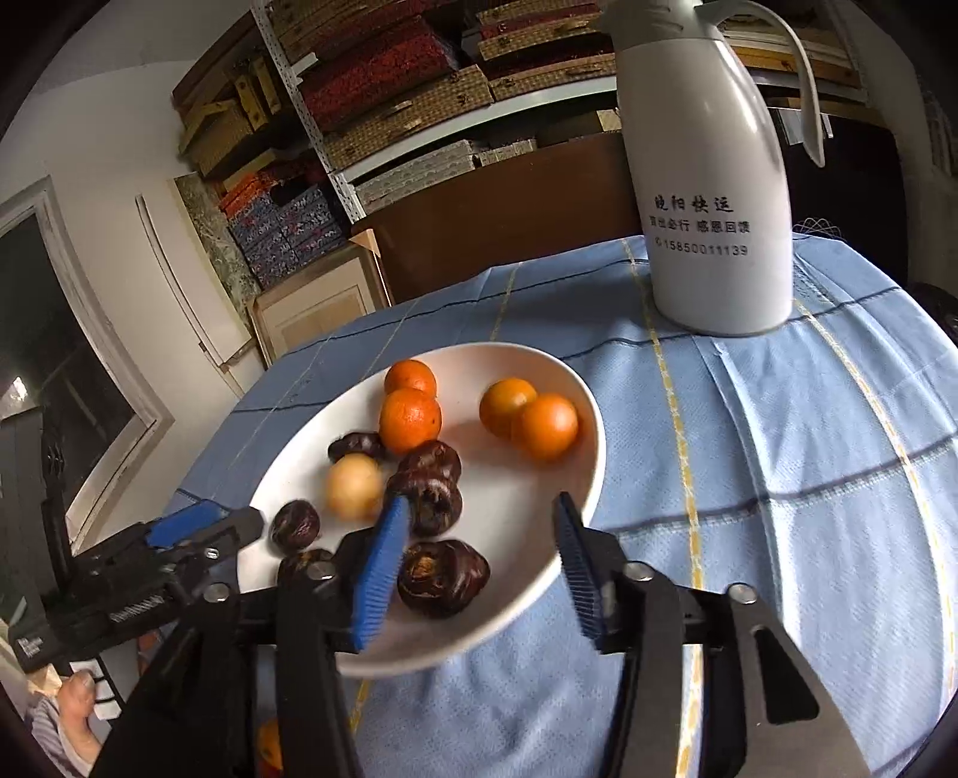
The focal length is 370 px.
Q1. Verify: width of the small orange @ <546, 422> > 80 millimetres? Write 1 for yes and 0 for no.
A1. 0

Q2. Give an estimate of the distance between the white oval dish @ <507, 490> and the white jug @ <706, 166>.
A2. A string stretched from the white oval dish @ <507, 490> to the white jug @ <706, 166> would measure 253 millimetres.

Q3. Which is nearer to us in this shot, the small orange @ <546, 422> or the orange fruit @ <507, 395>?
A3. In the comparison between the small orange @ <546, 422> and the orange fruit @ <507, 395>, the closer to the camera is the small orange.

